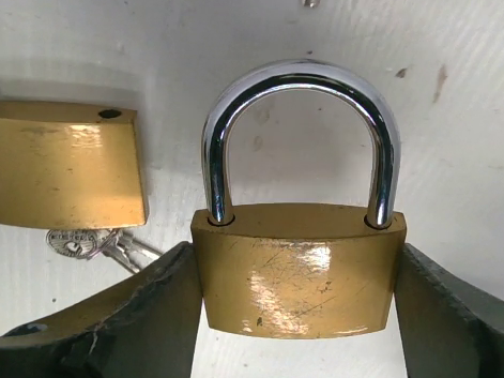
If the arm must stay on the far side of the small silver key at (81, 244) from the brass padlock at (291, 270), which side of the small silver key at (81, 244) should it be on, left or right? left
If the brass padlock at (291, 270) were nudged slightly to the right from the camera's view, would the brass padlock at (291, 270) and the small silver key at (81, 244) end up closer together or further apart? further apart
